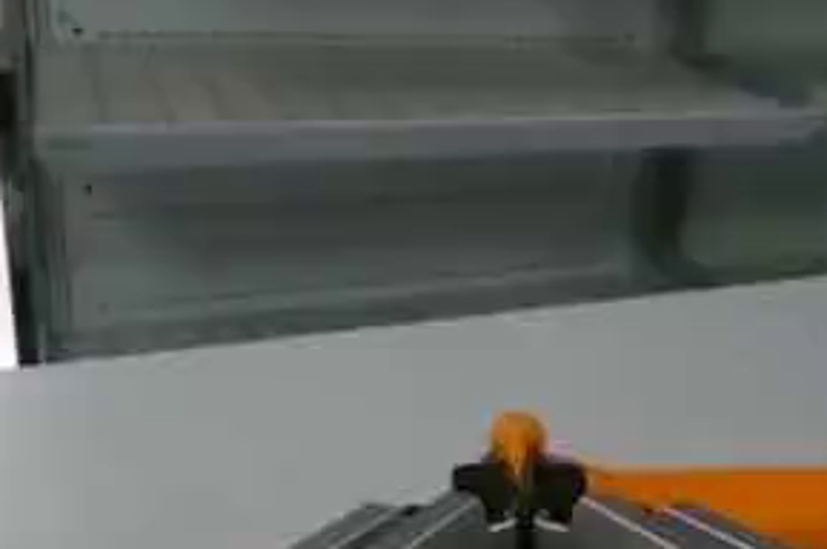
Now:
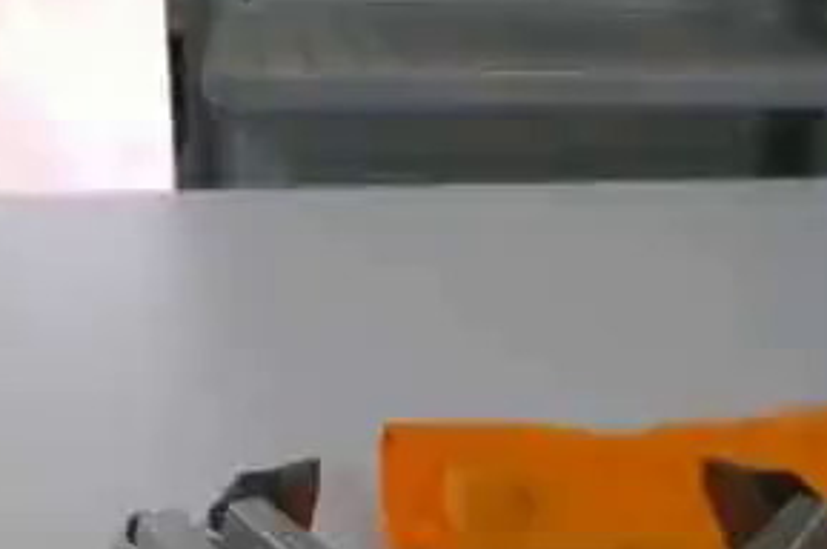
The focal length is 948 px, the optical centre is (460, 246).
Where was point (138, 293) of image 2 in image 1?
out of view
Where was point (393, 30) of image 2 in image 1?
[257, 67]
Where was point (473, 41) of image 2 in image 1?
[350, 79]
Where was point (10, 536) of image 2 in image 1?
out of view
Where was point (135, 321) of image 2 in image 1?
out of view
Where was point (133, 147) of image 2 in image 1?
out of view
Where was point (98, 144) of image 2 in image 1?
out of view
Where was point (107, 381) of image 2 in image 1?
out of view
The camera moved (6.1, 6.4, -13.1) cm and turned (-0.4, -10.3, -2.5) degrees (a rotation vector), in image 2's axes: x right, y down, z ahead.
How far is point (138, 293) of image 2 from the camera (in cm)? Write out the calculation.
Same point in image 1: out of view, so can't triangulate
Estimated depth ≈ 39.1 cm
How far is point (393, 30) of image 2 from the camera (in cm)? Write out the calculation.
Same point in image 1: (257, 67)
Lens distortion: small
With the camera's turn undone = (257, 67) rotated by (0.4, 10.3, 2.5) degrees = (438, 59)
Shift in x = 438 - 393 = 45 px
Pixels from centre = 438 - 460 = -22 px
Depth = (focal length · move right - pixels from centre · move ahead) / shift = (948 · 6.1 - (-22) · (-13.1)) / 45 = (5782.8 - 288.2) / 45 = 5494.6 / 45 = 122.1 cm
